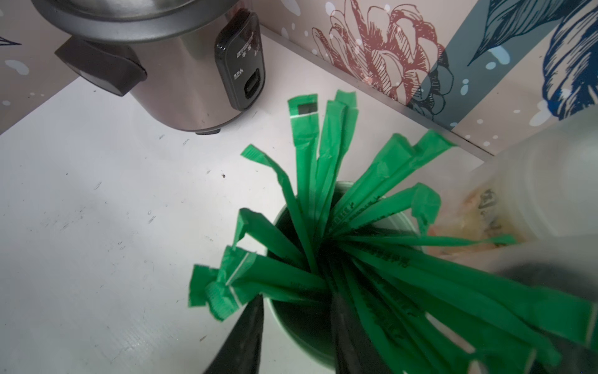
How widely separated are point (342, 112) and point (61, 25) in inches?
9.50

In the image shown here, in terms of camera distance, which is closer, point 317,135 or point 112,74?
point 317,135

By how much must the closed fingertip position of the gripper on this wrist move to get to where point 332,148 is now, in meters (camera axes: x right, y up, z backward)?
(0.018, 0.069, -0.019)

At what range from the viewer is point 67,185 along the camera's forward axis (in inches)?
11.84

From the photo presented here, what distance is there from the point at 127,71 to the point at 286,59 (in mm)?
270

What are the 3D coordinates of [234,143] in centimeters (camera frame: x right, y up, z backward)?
(-9.9, 6.2, -33.4)

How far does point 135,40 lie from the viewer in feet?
0.56

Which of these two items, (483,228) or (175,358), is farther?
(175,358)

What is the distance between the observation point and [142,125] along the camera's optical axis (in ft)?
1.11

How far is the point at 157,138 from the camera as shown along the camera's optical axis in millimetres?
332

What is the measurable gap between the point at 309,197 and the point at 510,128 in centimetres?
38.8

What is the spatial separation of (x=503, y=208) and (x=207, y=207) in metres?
0.31

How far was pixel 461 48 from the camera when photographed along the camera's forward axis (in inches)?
11.49

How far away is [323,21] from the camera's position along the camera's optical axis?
0.37 meters

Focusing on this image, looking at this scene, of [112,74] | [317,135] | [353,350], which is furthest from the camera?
[112,74]

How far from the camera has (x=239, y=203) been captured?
11.88 inches

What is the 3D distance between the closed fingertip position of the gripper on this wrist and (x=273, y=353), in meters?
0.20

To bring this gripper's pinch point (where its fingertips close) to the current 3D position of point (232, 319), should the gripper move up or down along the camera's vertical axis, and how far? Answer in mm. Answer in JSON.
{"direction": "down", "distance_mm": 101}

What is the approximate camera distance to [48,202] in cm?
29.2

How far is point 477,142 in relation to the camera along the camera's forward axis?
14.50 inches

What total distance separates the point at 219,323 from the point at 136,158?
0.830 feet

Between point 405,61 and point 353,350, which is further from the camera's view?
point 405,61

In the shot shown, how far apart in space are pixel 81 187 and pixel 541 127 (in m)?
0.67

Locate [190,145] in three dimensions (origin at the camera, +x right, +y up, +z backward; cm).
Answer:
(-16.8, 5.8, -33.0)

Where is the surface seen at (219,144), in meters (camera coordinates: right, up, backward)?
(-0.124, 0.059, -0.332)

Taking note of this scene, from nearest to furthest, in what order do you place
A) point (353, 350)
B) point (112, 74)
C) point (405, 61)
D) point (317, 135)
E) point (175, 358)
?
point (353, 350)
point (317, 135)
point (112, 74)
point (175, 358)
point (405, 61)

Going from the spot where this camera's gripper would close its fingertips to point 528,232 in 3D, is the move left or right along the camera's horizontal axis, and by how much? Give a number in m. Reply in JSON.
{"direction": "right", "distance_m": 0.147}
